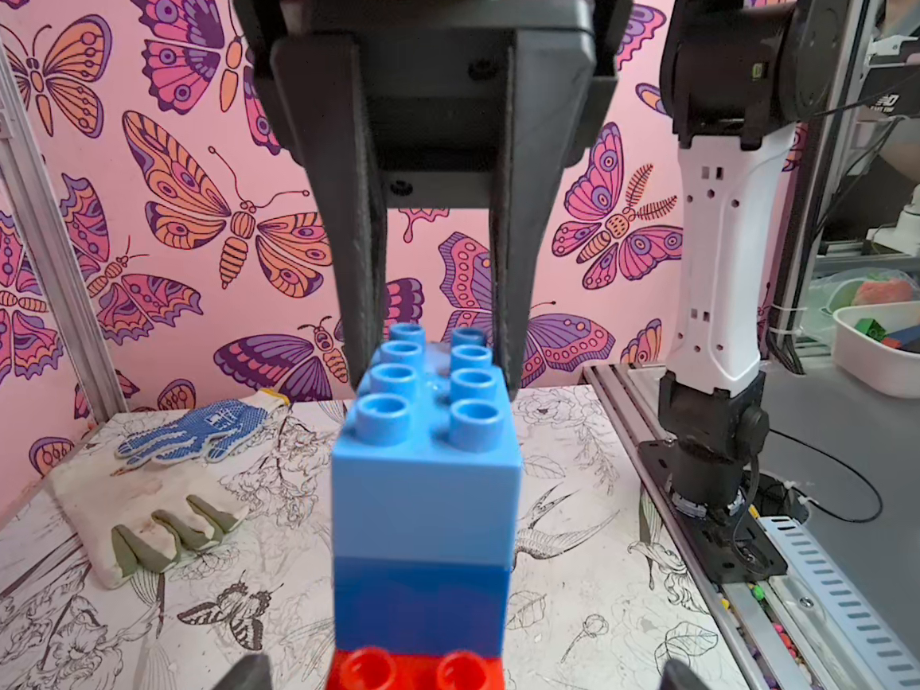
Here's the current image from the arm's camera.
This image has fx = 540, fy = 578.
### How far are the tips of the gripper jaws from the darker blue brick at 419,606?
Roughly 1.7 centimetres.

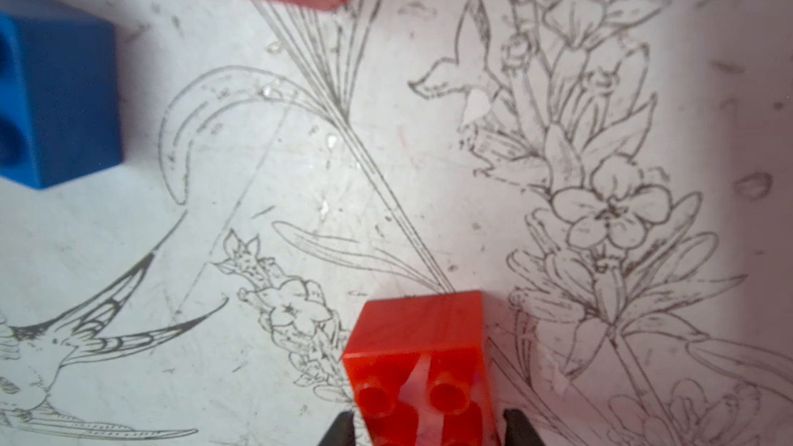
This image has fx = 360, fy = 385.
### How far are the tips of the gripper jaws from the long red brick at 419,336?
Roughly 3.2 centimetres.

